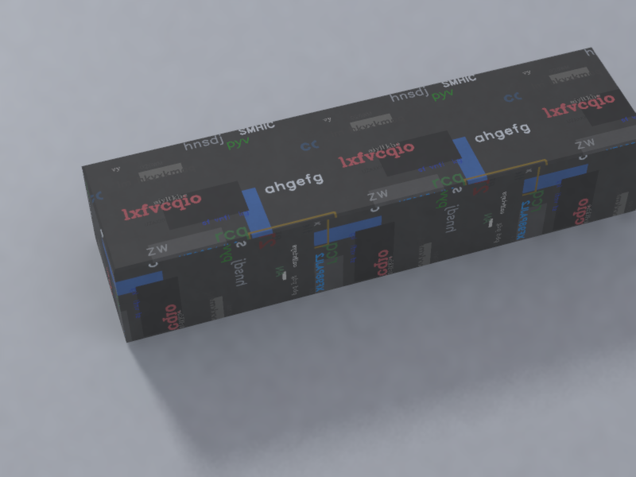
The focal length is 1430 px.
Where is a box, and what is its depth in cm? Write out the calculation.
Position in the image: (360, 191)
Opposite edges: (347, 104), (390, 273)
Size in pixels = sqrt((390 - 347)**2 + (273 - 104)**2) = 174 px
Real size ~ 5.8 cm
Distance from the camera = focal length * real size / size in pixels = 1430 * 5.8 / 174 = 47.7 cm
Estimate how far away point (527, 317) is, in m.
0.464
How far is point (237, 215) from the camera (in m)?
0.444
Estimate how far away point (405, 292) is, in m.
0.471
